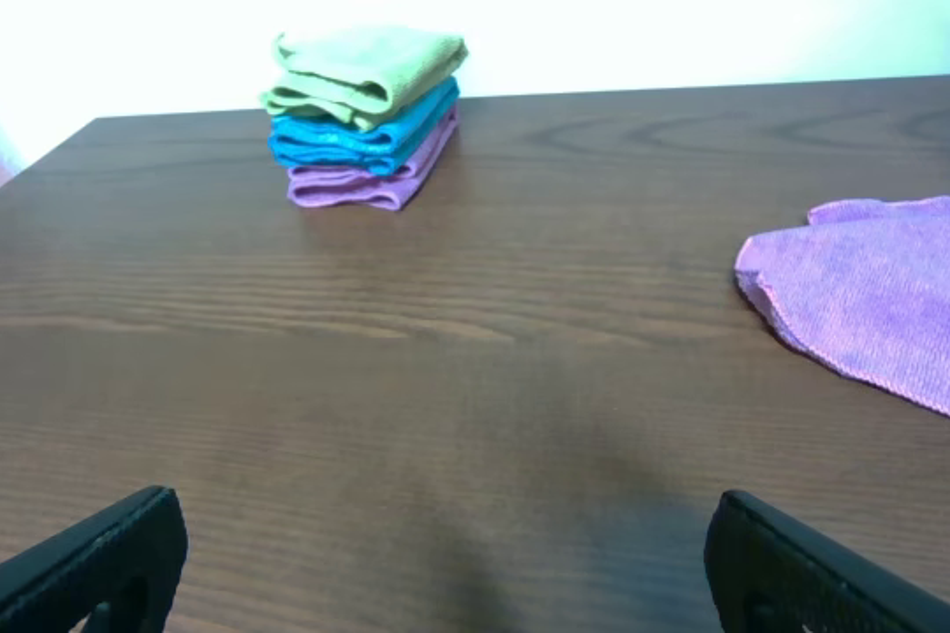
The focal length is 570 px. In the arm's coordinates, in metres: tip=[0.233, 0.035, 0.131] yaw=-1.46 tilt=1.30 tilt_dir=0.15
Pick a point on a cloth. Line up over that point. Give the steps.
Cloth: pixel (912, 301)
Where the gripper would land: below the picture
Offset right in the picture ~ 0.229 m
Offset up in the picture ~ 0.175 m
Picture right, in the arm's axes = (cos(yaw), sin(yaw)) = (cos(-1.46), sin(-1.46)) = (0.111, -0.994)
Picture up, in the arm's axes = (-sin(yaw), cos(yaw)) = (0.994, 0.111)
Move = offset right * picture right + offset up * picture up = 0.229 * (0.111, -0.994) + 0.175 * (0.994, 0.111) = (0.199, -0.208) m
Goal = tip + move = (0.233, 0.035) + (0.199, -0.208) = (0.432, -0.173) m
Distance to move = sqrt(0.199**2 + (-0.208)**2) = 0.288 m
Lined up before the move (within 0.02 m)? 0.288 >= 0.02, so no
